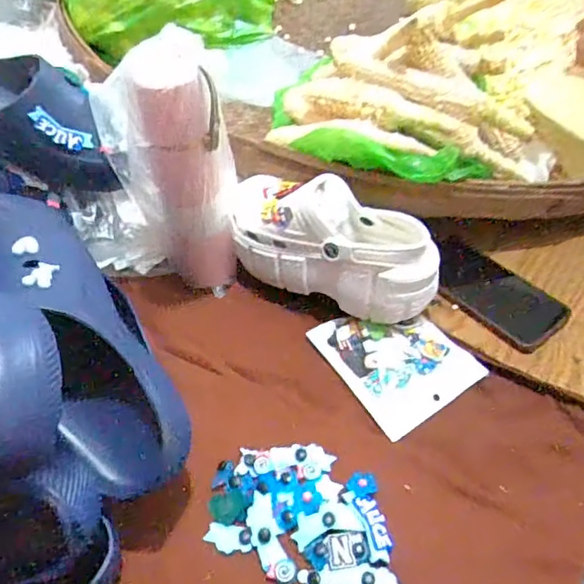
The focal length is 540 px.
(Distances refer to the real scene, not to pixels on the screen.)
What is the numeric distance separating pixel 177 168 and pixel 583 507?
464 mm

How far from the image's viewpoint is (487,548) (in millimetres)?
428

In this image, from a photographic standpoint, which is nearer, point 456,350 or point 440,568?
point 440,568

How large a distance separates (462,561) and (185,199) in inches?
15.72

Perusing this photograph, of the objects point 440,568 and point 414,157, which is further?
point 414,157

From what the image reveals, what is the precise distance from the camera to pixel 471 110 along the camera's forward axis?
59.0 centimetres

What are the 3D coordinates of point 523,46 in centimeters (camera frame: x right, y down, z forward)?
(34.0, -36.2, 79.4)

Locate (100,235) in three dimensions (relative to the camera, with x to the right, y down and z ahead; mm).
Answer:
(-209, -62, 589)

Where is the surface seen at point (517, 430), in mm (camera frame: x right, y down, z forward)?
(205, 126, 491)

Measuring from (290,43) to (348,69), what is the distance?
1.300 feet

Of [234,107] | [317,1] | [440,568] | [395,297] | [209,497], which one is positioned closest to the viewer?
[440,568]

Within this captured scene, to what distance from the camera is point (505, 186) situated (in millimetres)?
588

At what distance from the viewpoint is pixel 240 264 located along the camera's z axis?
2.042 ft

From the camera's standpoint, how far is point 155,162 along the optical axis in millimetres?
504

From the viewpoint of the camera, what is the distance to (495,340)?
546 millimetres

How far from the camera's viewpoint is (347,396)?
51.8 centimetres

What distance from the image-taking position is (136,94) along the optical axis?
1.524 feet

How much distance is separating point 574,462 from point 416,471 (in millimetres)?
139

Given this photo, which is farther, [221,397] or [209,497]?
[221,397]

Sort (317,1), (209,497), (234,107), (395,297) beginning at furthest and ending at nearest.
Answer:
(317,1) → (234,107) → (395,297) → (209,497)

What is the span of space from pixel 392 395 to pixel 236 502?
17.1 centimetres

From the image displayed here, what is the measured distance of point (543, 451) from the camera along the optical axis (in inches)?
18.87
